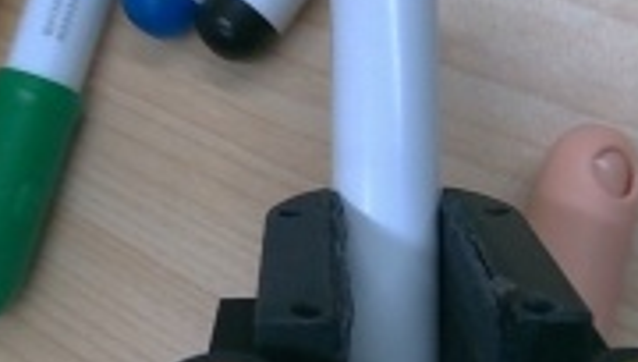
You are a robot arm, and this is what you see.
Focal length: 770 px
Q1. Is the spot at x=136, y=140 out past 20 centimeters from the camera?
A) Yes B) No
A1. B) No

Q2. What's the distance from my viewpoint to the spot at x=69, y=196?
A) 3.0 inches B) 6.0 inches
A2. B) 6.0 inches

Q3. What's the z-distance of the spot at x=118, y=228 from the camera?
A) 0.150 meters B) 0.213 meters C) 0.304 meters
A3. A) 0.150 meters

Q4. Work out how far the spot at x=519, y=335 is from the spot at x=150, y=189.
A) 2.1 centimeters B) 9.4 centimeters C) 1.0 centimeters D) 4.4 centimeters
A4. B) 9.4 centimeters

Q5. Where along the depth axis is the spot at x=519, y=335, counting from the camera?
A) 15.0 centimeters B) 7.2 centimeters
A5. B) 7.2 centimeters

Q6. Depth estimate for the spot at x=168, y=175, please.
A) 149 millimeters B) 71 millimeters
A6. A) 149 millimeters

